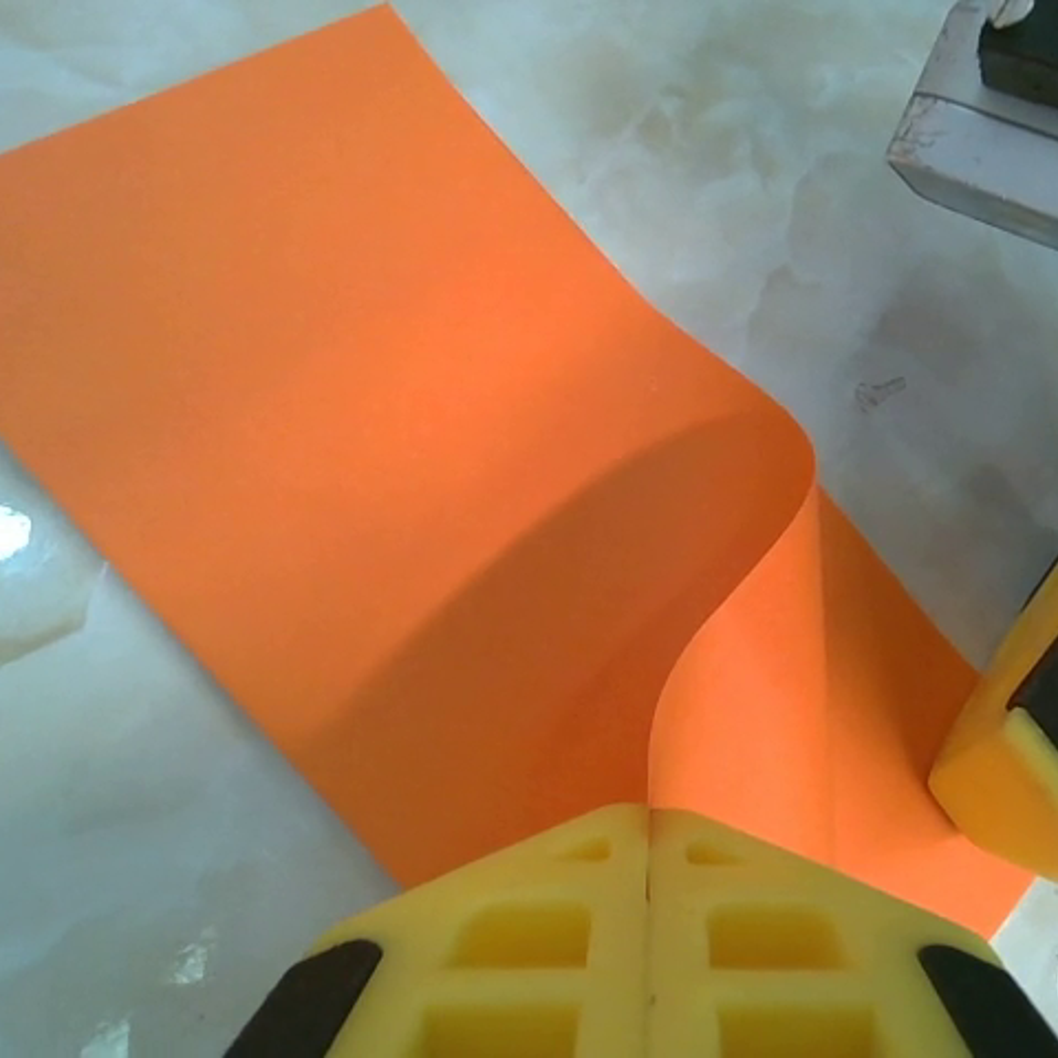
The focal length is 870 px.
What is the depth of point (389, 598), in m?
0.131
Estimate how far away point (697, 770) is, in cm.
13.6
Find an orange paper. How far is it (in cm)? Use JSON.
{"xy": [516, 567], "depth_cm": 13.8}
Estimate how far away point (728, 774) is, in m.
0.137
